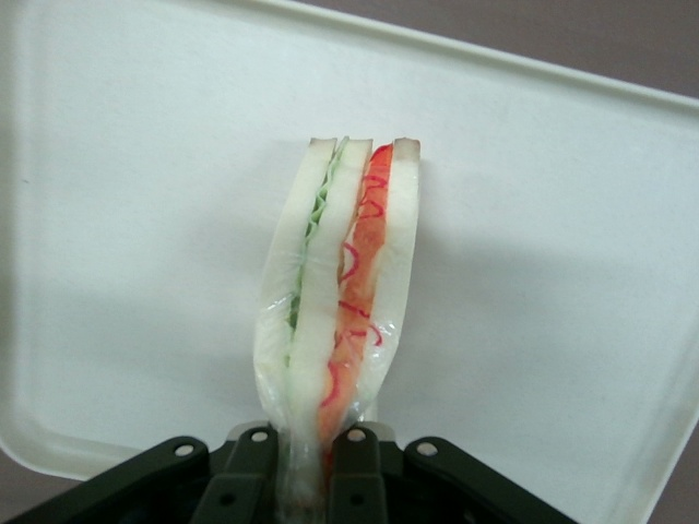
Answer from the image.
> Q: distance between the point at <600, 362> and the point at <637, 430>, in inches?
2.0
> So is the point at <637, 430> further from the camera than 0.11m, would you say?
yes
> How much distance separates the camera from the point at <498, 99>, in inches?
7.8
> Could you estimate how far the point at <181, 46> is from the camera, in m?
0.193
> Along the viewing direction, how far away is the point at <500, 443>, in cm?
24.6
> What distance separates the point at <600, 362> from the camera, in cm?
23.2
